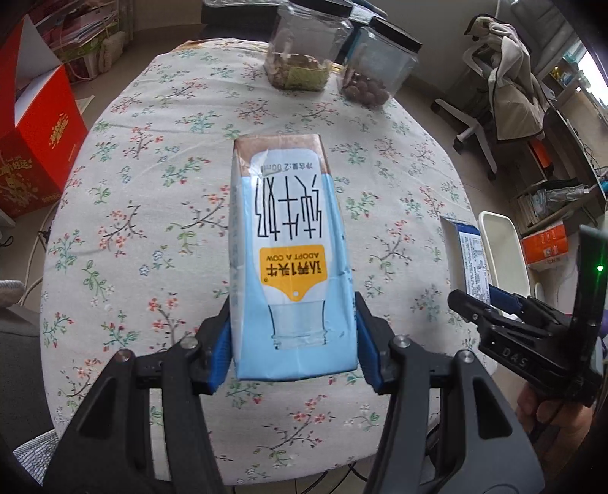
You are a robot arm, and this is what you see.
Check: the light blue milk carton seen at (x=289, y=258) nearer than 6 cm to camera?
No
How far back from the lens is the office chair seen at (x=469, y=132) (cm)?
91.3 cm
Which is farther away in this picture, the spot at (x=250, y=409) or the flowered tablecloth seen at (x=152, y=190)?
The flowered tablecloth seen at (x=152, y=190)
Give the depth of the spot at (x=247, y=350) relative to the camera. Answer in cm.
7.7 cm
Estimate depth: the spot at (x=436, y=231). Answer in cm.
28.1 cm
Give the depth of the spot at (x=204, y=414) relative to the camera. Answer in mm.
140 mm
